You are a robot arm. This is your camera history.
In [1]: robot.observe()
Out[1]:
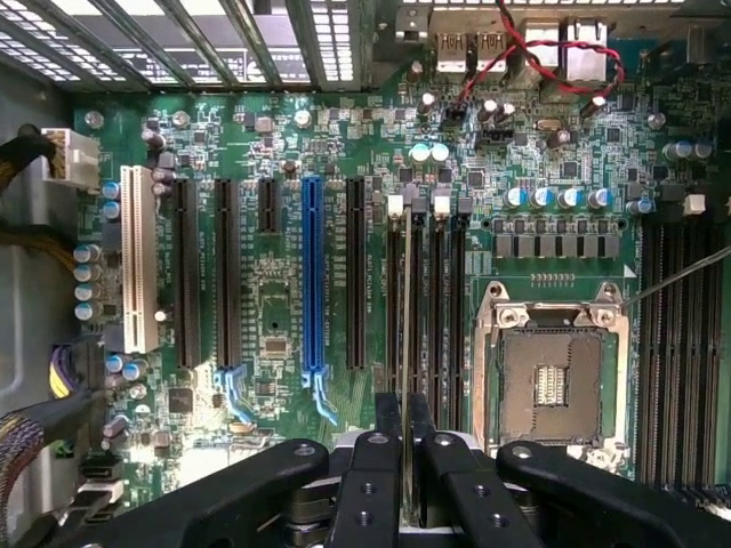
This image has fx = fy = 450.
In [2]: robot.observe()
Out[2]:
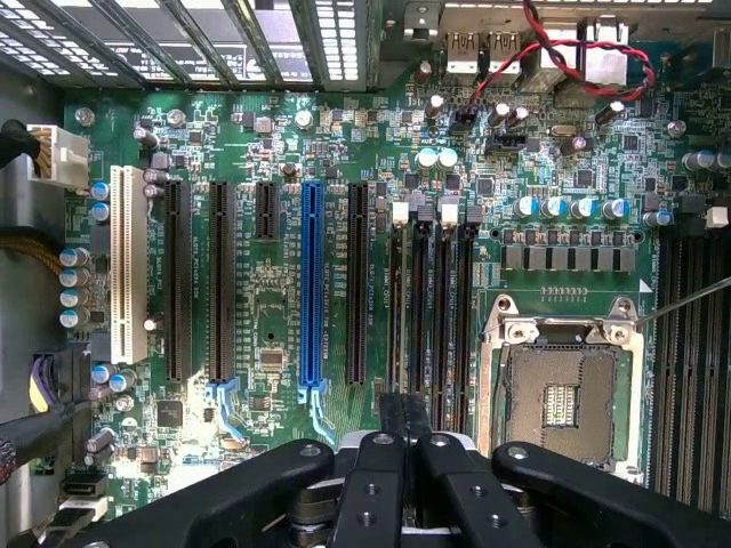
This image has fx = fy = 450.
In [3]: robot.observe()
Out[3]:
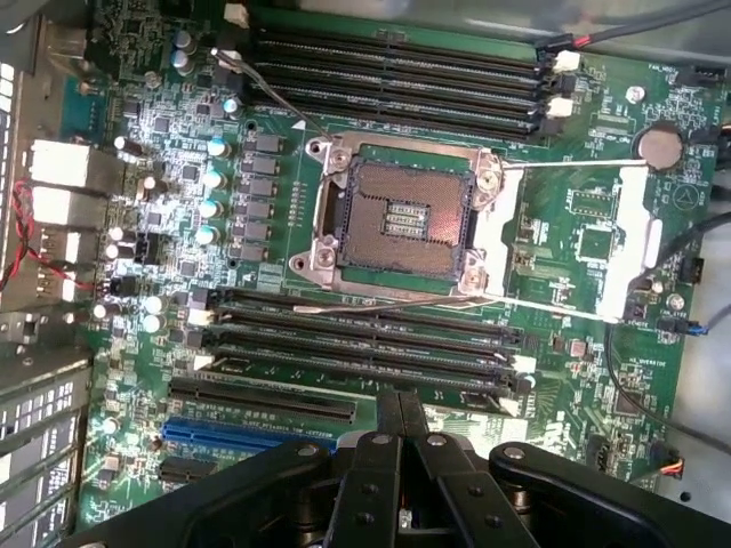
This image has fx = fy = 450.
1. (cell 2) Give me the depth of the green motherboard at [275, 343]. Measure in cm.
Roughly 20.7 cm from the viewpoint.
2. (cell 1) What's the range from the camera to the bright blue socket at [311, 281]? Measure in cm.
20.8 cm.
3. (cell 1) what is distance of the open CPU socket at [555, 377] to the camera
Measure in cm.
It's roughly 21.9 cm from the lens.
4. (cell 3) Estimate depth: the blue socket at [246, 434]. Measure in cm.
About 21.5 cm.
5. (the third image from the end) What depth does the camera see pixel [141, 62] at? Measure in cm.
Around 21.3 cm.
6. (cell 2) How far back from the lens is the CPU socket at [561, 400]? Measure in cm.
It's 20.7 cm away.
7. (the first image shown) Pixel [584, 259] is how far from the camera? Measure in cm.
21.7 cm from the camera.
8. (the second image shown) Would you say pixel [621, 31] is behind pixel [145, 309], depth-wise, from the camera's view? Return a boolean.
False
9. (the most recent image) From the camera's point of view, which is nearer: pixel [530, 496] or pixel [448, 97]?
Pixel [530, 496] is nearer the lens.
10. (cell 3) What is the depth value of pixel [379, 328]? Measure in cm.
Close to 21.5 cm.
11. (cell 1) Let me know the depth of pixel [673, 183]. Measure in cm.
The camera is 21.6 cm from pixel [673, 183].
